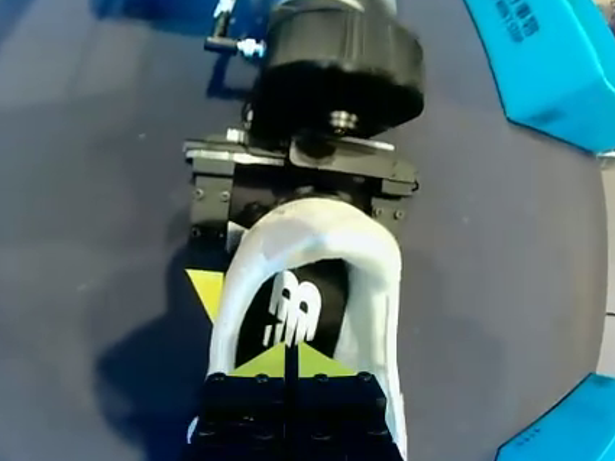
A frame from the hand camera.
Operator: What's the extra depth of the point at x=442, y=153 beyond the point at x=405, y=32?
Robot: Approximately 156 millimetres.
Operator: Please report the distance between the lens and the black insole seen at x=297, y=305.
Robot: 165 millimetres, roughly.
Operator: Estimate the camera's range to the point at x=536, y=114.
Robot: Around 252 millimetres.
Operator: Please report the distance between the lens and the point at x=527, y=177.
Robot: 283 millimetres, roughly.
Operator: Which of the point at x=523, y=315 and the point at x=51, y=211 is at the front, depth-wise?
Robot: The point at x=51, y=211, it seems.
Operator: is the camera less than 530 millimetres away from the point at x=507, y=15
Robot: yes
